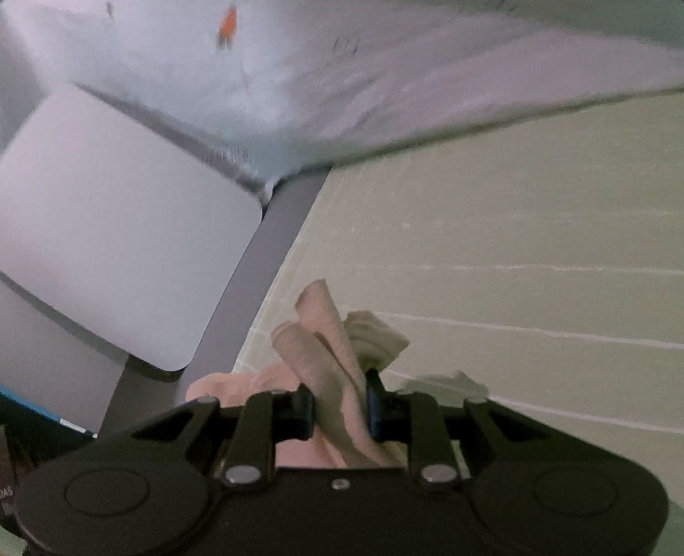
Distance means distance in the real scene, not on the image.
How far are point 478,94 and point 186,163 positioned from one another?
51.9 centimetres

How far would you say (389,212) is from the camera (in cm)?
34.2

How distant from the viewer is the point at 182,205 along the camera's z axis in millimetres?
564

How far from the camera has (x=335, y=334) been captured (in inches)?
4.87

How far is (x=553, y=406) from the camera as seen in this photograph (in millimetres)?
142

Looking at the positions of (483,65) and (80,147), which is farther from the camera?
(80,147)

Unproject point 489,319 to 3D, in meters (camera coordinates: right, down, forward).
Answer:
(0.095, 0.026, 0.199)

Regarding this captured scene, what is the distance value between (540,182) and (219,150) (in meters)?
0.544

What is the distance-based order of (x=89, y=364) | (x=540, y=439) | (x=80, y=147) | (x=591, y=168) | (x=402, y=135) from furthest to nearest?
(x=89, y=364) > (x=80, y=147) > (x=402, y=135) > (x=591, y=168) > (x=540, y=439)

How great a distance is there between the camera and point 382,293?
0.942 feet

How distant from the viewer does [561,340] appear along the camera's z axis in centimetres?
15.6

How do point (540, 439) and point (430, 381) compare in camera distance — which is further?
point (430, 381)

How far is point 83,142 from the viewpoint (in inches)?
17.84

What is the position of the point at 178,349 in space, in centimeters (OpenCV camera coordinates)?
(-30.5, 12.9, 55.7)

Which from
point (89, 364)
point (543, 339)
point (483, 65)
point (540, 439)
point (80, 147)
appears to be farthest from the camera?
point (89, 364)

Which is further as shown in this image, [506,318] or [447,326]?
[447,326]

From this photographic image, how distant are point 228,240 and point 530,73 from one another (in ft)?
1.824

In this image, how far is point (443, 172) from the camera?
313 millimetres

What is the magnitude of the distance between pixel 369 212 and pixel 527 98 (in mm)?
212

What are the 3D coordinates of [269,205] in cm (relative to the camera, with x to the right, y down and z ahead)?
(-14.7, -14.7, 65.5)

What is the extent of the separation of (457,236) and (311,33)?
291 mm

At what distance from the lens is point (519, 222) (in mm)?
219

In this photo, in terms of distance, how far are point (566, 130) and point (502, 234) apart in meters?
0.124
